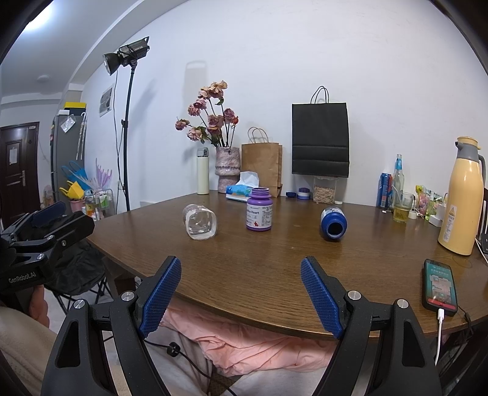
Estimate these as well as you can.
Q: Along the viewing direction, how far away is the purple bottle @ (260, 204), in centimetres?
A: 43.6 centimetres
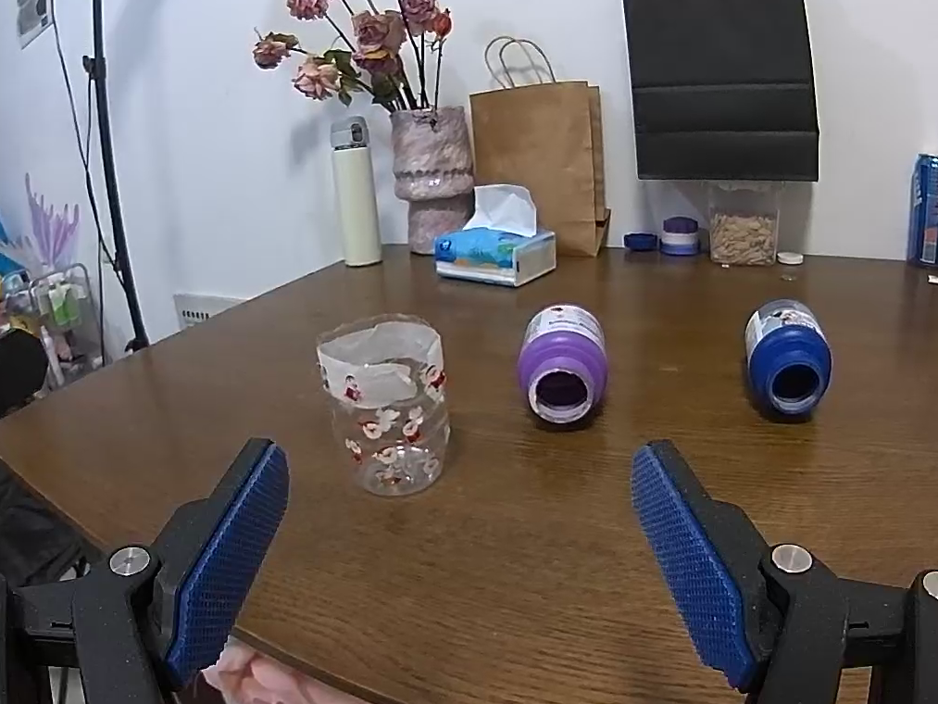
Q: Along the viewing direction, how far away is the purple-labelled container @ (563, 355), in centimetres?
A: 36.8 centimetres
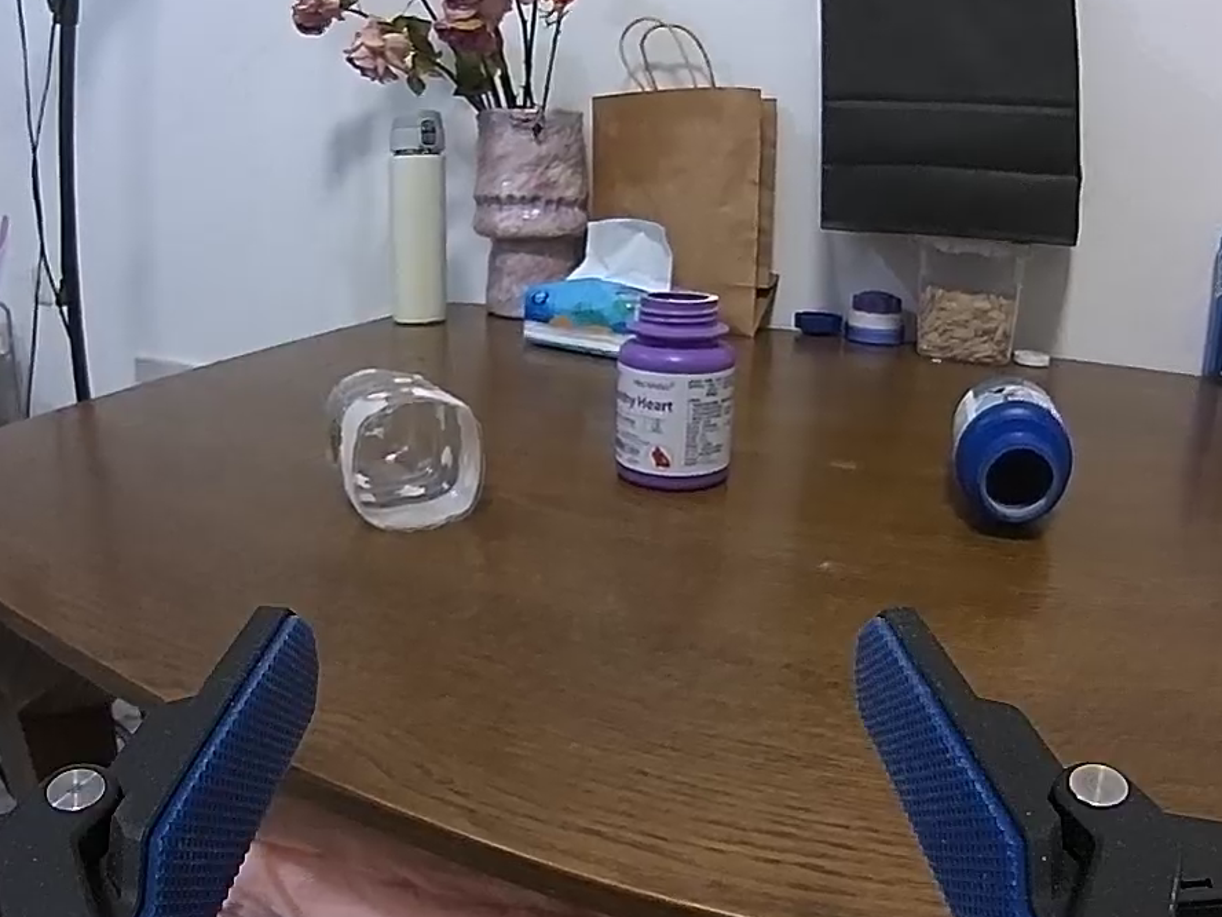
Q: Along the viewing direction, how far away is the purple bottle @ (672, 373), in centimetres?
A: 43.3 centimetres
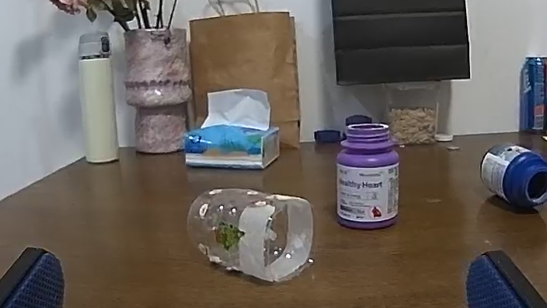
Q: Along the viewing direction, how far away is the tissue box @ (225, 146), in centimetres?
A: 75.7 centimetres
